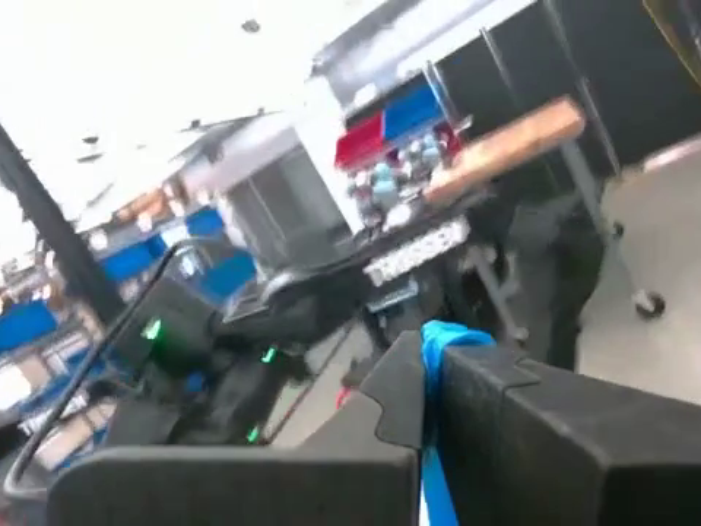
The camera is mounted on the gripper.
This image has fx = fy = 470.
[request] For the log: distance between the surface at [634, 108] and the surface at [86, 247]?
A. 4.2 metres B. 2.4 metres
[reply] A.
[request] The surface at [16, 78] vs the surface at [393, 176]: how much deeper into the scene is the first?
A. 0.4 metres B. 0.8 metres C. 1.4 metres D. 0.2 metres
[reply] B.
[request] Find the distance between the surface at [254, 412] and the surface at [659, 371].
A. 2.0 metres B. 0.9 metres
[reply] A.
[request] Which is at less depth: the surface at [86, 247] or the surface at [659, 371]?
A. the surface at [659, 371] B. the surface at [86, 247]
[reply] B.
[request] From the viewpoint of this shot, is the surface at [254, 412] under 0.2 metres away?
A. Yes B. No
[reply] B.
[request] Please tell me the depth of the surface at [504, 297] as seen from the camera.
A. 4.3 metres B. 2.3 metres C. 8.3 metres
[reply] B.
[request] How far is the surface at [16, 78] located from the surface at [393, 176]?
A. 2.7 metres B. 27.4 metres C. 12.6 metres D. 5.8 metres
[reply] A.
